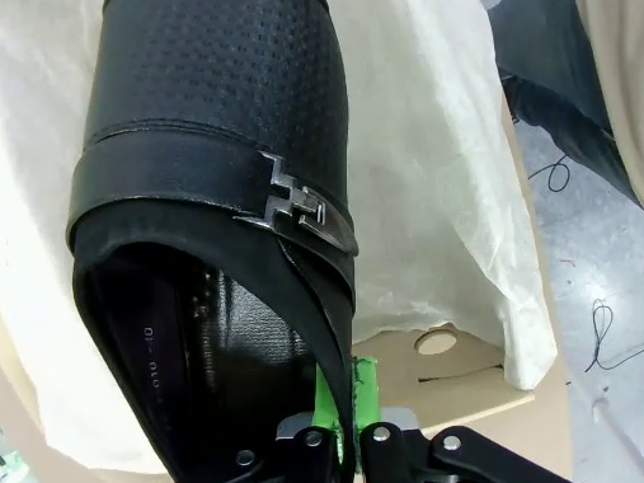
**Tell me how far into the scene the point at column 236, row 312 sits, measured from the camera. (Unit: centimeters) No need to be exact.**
14 cm

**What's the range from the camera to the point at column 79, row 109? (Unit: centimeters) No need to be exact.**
22 cm

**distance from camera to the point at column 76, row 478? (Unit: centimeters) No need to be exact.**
42 cm

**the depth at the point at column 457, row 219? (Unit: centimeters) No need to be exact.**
18 cm

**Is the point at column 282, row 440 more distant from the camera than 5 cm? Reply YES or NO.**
YES

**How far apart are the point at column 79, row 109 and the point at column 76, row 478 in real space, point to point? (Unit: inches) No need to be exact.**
17 in

